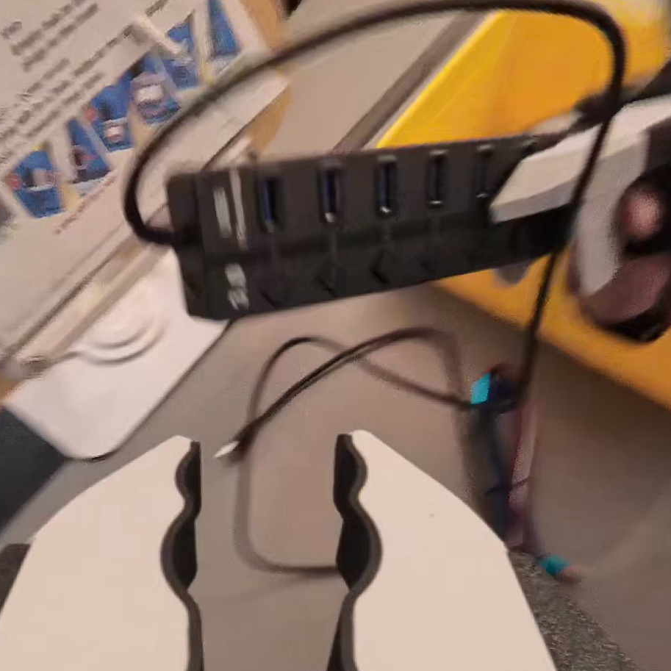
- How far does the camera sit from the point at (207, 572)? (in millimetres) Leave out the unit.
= 387
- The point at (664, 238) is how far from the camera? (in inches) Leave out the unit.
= 10.7
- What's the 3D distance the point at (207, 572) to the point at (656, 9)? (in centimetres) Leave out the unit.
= 69.8
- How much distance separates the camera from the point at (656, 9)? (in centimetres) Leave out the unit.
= 72.1
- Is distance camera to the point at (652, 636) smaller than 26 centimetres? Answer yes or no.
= no
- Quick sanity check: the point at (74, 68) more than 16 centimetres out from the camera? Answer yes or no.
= yes
